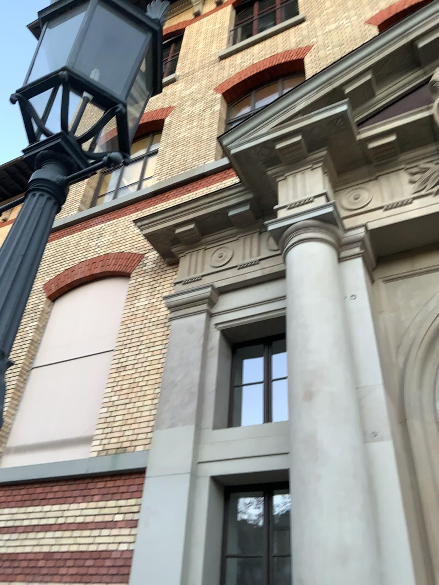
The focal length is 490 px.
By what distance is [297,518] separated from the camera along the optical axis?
3.40 meters

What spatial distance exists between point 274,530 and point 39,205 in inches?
163

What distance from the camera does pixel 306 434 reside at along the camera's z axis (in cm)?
370

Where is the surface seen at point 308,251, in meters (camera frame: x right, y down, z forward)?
(0.90, -0.35, 4.89)

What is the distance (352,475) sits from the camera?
11.5ft

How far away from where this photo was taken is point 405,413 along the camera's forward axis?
431 cm

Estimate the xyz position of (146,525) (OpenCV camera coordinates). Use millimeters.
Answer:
(-680, 2250, 4590)

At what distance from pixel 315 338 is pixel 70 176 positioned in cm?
298

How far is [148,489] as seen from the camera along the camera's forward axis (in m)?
4.79

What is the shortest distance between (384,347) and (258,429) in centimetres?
149

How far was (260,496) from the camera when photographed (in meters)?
4.75

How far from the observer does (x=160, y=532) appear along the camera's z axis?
179 inches

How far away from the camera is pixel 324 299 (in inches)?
177

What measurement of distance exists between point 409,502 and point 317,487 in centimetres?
97

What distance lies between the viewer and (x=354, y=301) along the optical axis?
4.66 meters

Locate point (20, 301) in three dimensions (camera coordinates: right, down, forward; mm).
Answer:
(-542, 41, 1336)
